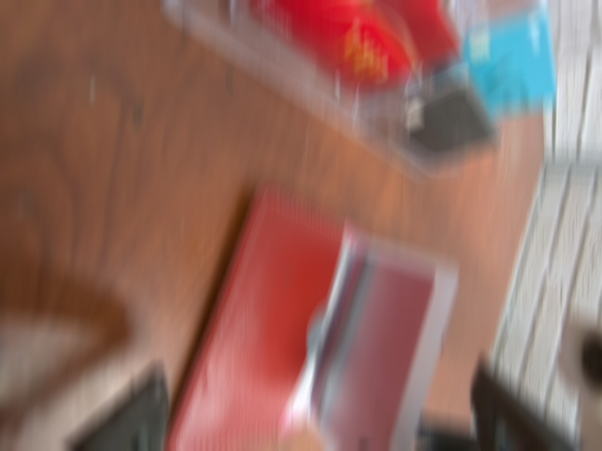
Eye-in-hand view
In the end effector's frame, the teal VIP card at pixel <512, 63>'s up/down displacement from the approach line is 0.08 m up.
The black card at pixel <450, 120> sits 0.14 m from the gripper's fingertips.
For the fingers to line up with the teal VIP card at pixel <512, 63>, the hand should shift 0.10 m right.
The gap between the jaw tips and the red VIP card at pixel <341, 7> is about 0.12 m.
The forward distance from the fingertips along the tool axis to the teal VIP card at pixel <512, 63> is 0.11 m.
